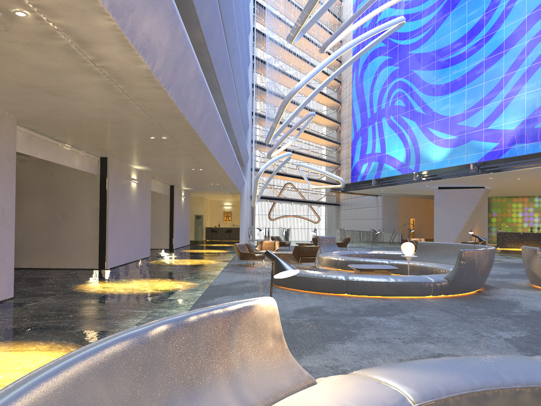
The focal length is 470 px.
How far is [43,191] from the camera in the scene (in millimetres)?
14287

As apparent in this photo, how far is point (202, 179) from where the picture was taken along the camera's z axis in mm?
21650

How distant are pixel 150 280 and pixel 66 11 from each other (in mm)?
8302

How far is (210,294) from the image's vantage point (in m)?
9.64

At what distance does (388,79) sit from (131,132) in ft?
93.8

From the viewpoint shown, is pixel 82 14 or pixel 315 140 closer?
pixel 82 14

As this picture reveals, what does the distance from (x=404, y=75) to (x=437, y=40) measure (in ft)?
12.2

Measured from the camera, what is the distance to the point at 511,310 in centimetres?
823

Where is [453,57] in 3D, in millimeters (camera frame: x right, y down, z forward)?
(11033, -9737, 28222)

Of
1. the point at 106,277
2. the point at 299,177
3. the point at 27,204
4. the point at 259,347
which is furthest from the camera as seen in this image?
the point at 299,177

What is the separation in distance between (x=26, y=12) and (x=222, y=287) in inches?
286

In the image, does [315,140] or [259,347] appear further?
[315,140]

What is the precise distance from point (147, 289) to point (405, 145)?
2647 centimetres

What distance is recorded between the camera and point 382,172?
35569 mm

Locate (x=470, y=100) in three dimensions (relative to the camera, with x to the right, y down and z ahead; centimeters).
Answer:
(1145, -680, 2681)

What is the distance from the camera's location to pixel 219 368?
8.67 ft

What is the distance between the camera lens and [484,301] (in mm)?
9229

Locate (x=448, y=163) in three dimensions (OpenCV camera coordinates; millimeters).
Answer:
(10849, -3368, 28491)

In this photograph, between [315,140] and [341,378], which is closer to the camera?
[341,378]

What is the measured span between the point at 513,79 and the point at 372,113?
1395 centimetres

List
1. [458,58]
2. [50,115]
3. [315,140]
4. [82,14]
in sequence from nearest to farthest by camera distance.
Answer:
[82,14]
[50,115]
[458,58]
[315,140]

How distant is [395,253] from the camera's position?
18.2 meters

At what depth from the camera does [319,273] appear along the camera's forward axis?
10.1 metres
